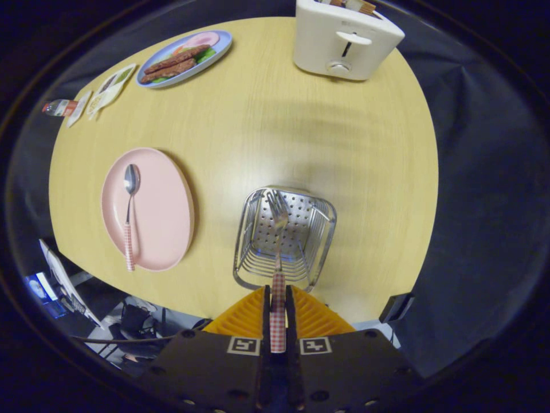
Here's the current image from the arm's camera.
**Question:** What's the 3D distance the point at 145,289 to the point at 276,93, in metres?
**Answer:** I'd say 0.463 m.

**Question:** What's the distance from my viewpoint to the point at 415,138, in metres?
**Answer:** Its depth is about 0.221 m.

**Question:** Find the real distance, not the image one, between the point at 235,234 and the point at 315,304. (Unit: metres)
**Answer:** I get 0.166 m.

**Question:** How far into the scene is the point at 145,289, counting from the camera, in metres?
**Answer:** The depth is 0.263 m.

